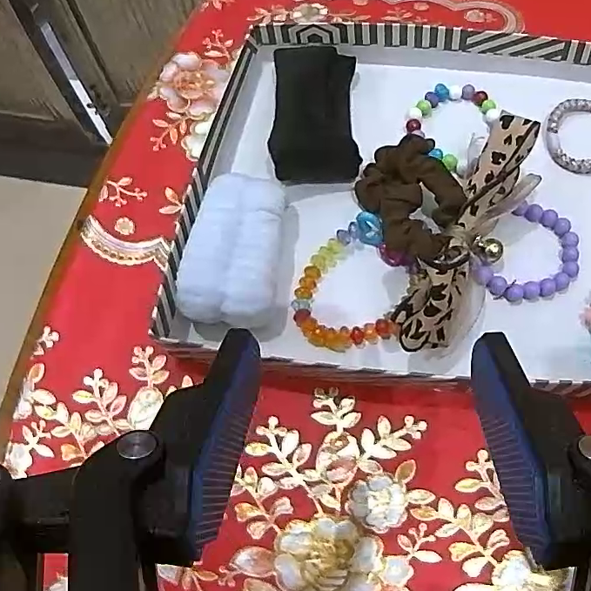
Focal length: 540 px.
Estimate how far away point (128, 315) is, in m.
0.28
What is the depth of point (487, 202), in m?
0.27
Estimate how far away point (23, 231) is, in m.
1.29
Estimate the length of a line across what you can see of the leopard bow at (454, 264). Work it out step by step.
Physical span ≈ 13.3 cm
Edge pixels: (408, 350), (533, 120)
Span in pixels = √((533 - 408)² + (350 - 120)²) = 262 px
